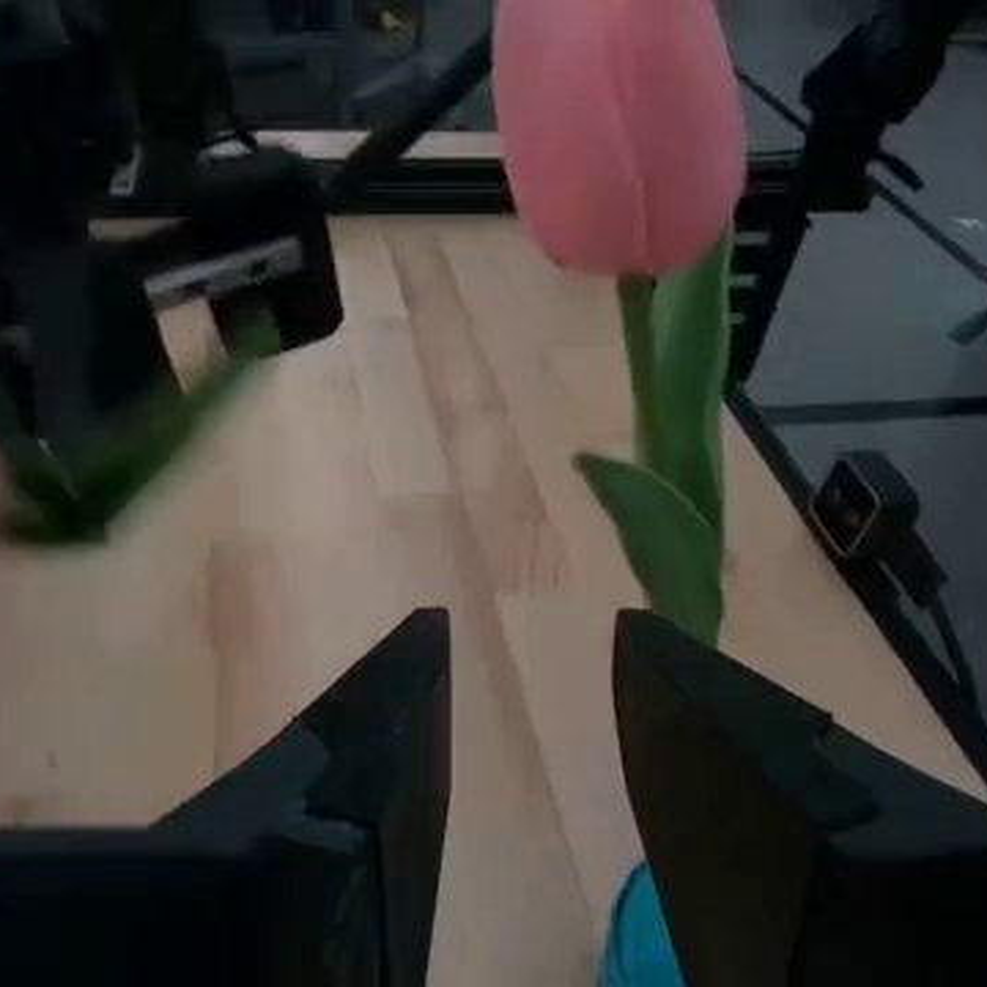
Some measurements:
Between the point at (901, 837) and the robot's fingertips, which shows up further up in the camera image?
The robot's fingertips are further up in the camera image.

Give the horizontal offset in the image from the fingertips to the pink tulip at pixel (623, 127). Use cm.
About 1.0 centimeters right, I think.

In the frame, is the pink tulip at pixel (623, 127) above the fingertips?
Yes.

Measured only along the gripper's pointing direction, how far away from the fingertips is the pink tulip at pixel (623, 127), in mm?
24 millimeters more.

